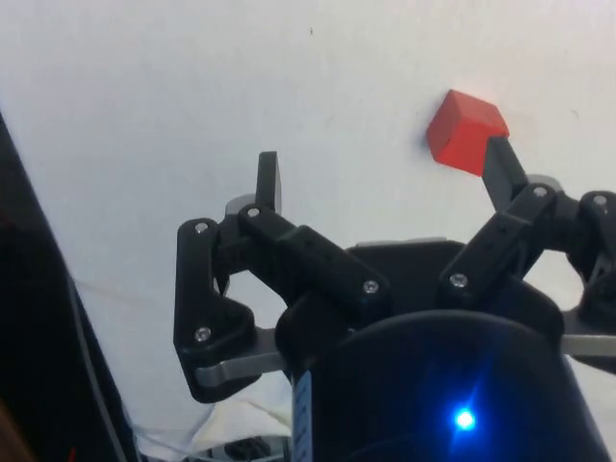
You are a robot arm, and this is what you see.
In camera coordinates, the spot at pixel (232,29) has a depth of 49.8 cm.
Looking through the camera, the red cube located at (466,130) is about 50.4 cm away.
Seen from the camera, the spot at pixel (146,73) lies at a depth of 52.3 cm.
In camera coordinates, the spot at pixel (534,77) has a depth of 52.7 cm.
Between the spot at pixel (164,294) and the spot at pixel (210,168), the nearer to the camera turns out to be the spot at pixel (210,168).
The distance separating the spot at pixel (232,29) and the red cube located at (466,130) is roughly 21.7 cm.
